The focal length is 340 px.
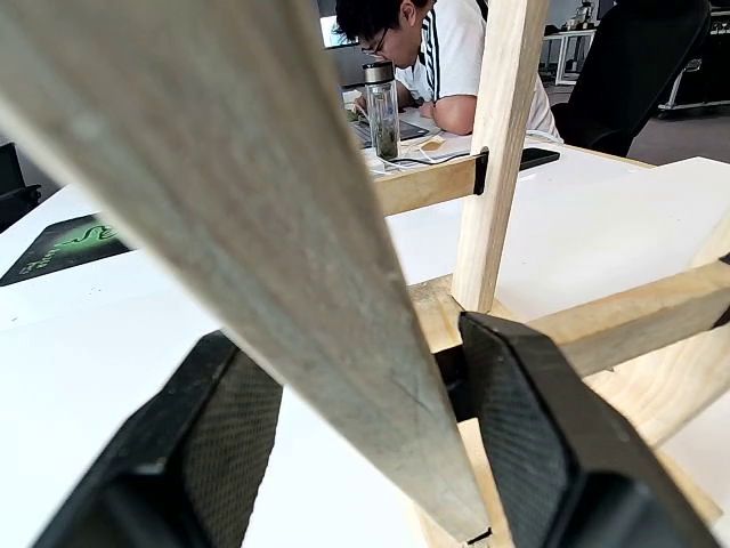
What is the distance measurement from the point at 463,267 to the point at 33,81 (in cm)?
23.6

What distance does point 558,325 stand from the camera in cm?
9.8

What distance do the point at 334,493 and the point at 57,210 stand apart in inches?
37.74

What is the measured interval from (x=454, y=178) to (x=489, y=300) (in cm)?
9.3

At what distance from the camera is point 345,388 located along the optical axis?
0.063 metres

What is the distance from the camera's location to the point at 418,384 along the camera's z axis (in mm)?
68

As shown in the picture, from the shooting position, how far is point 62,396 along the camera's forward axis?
300mm

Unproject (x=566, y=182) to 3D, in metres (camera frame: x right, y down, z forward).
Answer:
(0.303, -0.183, 0.543)

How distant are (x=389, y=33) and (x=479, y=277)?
1.014 metres

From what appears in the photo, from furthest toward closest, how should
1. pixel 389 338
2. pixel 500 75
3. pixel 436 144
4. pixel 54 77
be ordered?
1. pixel 436 144
2. pixel 500 75
3. pixel 389 338
4. pixel 54 77

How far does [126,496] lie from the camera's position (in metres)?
0.048

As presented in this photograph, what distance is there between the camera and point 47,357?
348 millimetres

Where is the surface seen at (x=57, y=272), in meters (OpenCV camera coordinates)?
(-0.470, -0.040, 0.515)

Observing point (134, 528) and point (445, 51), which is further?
point (445, 51)

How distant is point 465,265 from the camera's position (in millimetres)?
244

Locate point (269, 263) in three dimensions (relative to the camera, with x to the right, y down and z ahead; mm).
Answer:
(-15, -5, 49)

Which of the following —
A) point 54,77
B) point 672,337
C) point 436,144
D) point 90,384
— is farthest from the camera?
point 436,144

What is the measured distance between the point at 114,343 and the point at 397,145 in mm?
661

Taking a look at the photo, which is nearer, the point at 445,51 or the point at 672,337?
the point at 672,337

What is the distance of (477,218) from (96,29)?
0.687ft

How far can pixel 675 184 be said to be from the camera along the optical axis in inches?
19.04

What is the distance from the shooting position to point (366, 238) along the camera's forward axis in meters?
0.051

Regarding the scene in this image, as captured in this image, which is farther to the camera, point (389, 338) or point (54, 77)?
point (389, 338)
